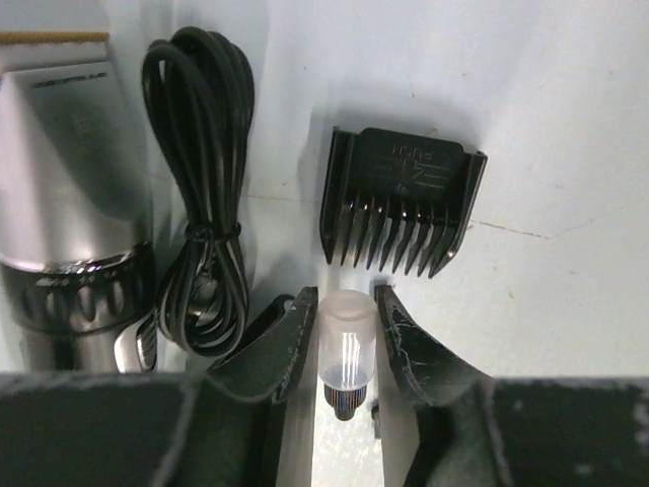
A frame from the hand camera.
<question>What's the camera's distance to the black comb attachment? I need it in mm. Return JSON.</question>
<answer>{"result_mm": 138}</answer>
<question>Checking: how far is the spot at pixel <461, 190> from my camera right now? I need it in mm. Return JSON.</question>
<answer>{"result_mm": 136}</answer>
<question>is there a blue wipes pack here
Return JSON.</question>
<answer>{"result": false}</answer>
<question>What depth would a depth sensor at the camera report for the translucent cap? I need it in mm. Return JSON.</question>
<answer>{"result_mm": 137}</answer>
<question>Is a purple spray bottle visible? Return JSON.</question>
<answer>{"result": false}</answer>
